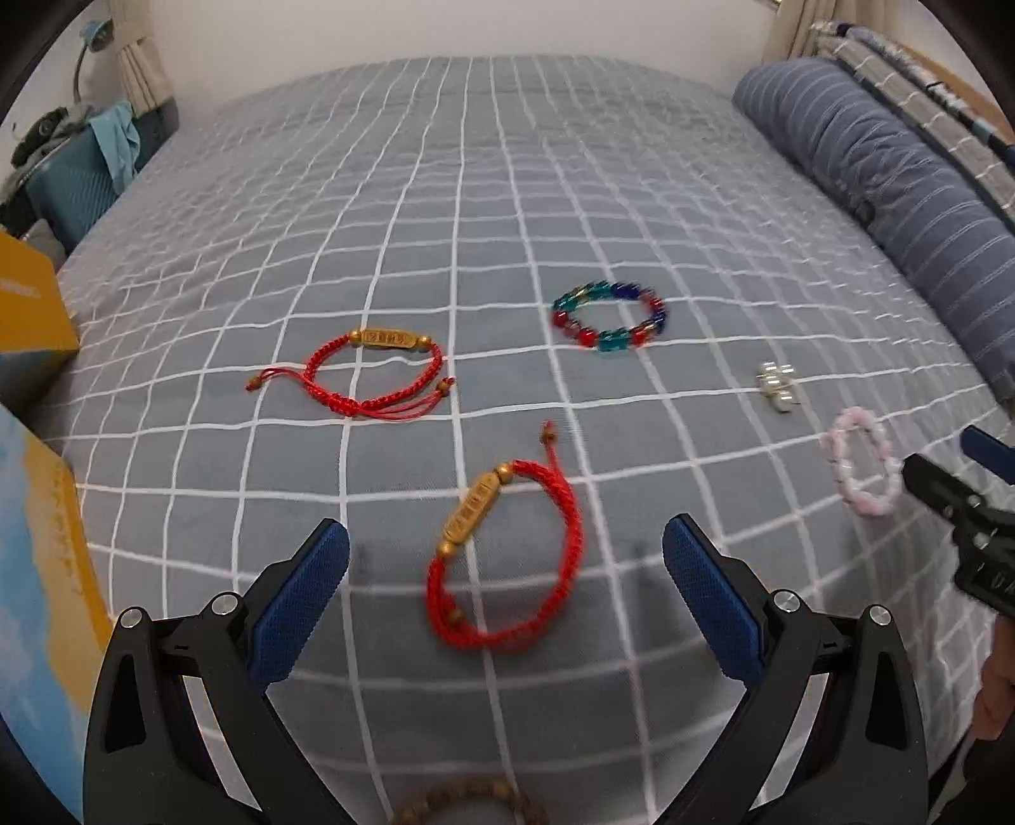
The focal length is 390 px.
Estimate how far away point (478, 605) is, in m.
0.125
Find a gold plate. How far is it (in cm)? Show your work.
Position in the image: (481, 497)
Opposite edges: (449, 541), (496, 475)
Apparent size = √((496 - 449)² + (541 - 475)²) = 81 px
Physical size ≈ 3.1 cm
Distance = focal length × physical size / apparent size = 390 × 3.1 / 81 = 14.9 cm
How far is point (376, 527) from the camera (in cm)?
13.8
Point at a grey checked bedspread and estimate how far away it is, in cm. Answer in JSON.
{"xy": [438, 196], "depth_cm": 29.3}
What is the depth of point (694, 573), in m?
0.089
